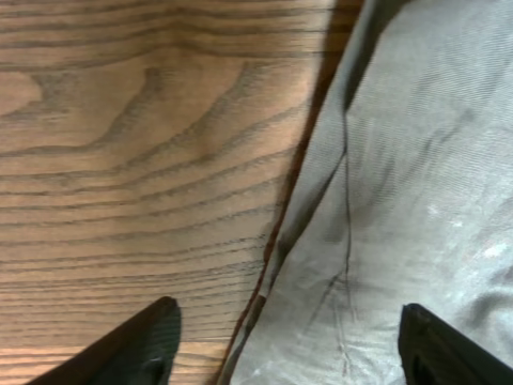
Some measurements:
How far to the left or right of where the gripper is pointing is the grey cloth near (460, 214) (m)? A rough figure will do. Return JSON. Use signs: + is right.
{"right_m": 0.06}
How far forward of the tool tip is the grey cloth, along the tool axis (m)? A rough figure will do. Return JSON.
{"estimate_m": 0.04}
